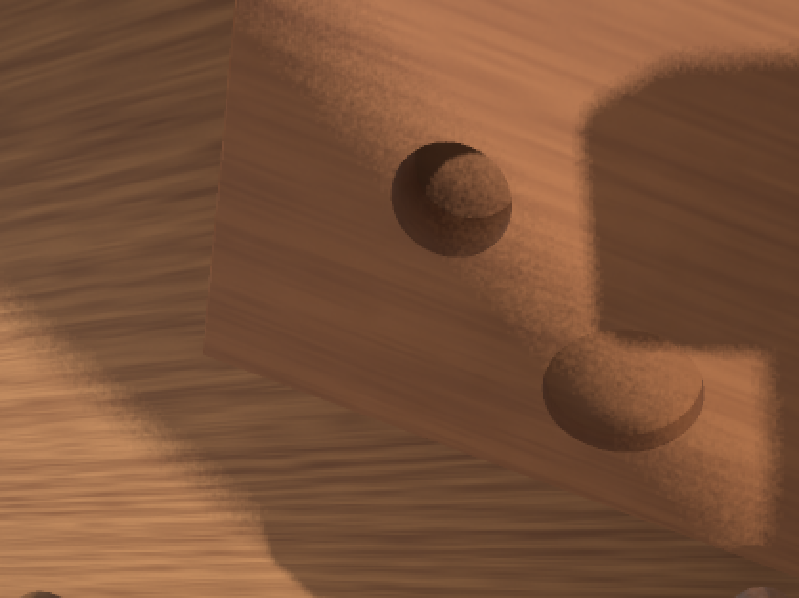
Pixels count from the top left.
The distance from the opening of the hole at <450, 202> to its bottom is 0.014 m.
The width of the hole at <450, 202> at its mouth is 0.018 m.
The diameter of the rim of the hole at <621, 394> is 0.026 m.
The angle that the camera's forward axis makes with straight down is 36°.
